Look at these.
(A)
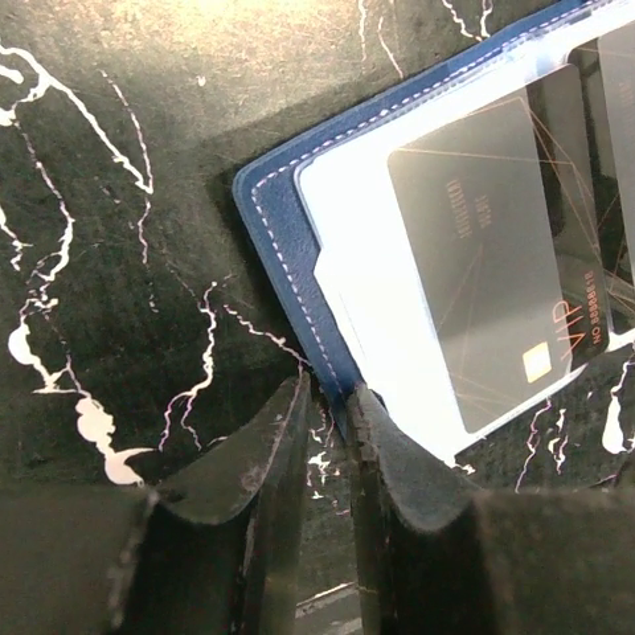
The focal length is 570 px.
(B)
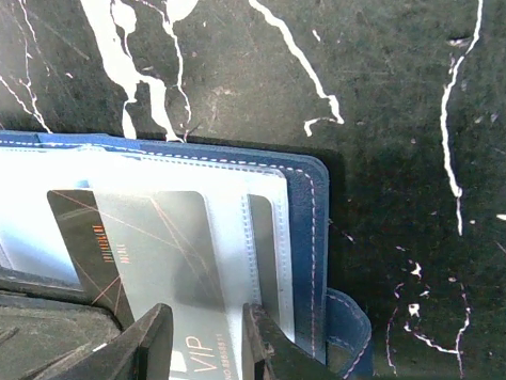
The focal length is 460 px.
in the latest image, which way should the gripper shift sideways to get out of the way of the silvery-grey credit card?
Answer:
Right
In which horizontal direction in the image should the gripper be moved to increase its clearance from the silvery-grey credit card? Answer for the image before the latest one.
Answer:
Left
